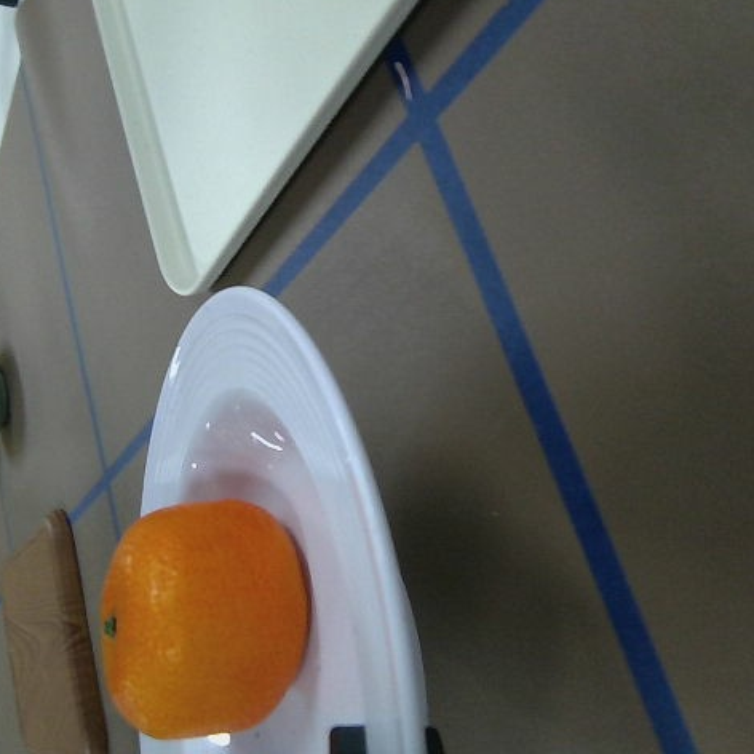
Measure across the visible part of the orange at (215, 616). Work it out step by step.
Actual span: about 5.5 cm
Opposite edges: (103, 631), (308, 605)
Apparent span = sqrt((308 - 103)^2 + (631 - 605)^2) = 207 px
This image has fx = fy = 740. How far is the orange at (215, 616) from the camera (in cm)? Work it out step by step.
Depth = focal length * actual span / apparent span = 740 * 5.5 / 207 = 19.7 cm
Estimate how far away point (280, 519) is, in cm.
21.9
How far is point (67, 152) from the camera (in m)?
0.57
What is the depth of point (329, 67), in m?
0.28
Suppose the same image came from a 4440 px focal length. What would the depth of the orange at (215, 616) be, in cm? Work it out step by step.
Depth = focal length * actual span / apparent span = 4440 * 5.5 / 207 = 118.0 cm
